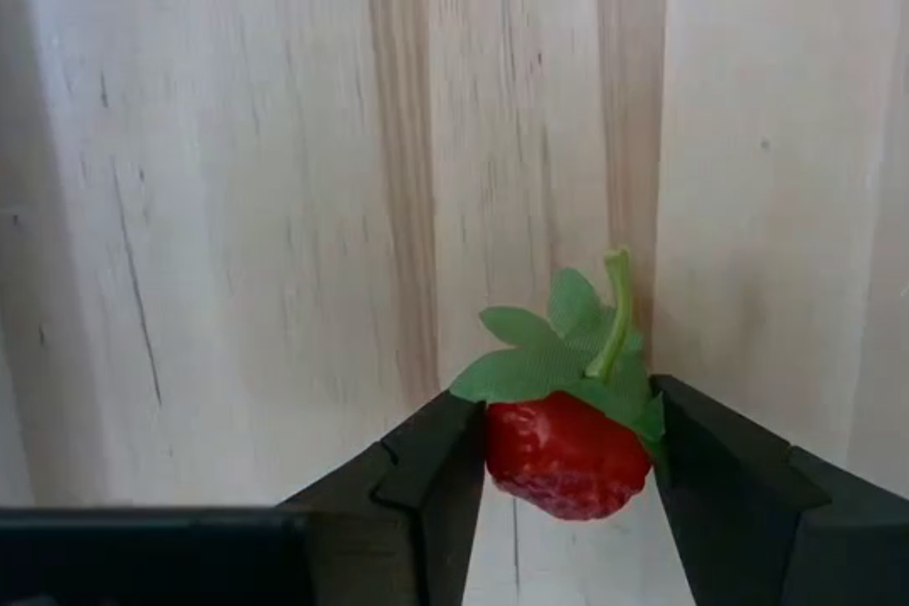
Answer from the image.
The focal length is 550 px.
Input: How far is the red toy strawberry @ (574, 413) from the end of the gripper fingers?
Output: The gap from the gripper tips to the red toy strawberry @ (574, 413) is around 17 millimeters.
